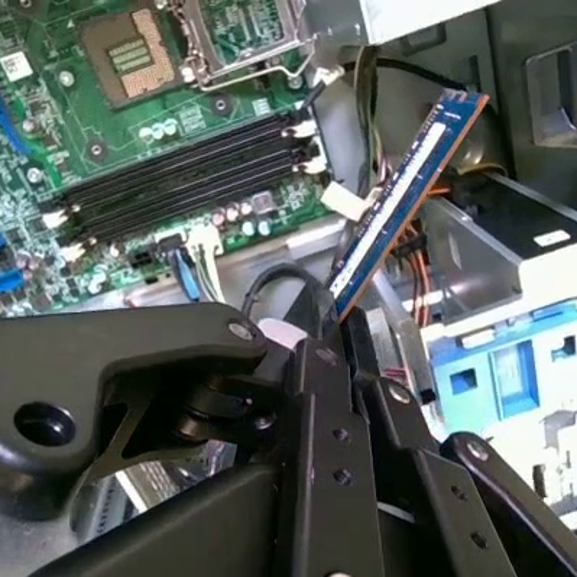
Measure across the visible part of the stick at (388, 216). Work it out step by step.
Real size ~ 6.1 cm
Endpoints: (335, 302), (467, 92)
Size in pixels = sqrt((467 - 335)**2 + (302 - 92)**2) = 248 px
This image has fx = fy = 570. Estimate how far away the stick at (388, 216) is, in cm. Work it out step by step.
Distance = focal length * real size / size in pixels = 570 * 6.1 / 248 = 14.0 cm
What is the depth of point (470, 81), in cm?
33.4
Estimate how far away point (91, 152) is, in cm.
32.2
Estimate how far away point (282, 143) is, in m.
0.33
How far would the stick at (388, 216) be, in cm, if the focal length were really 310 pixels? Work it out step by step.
Distance = focal length * real size / size in pixels = 310 * 6.1 / 248 = 7.6 cm
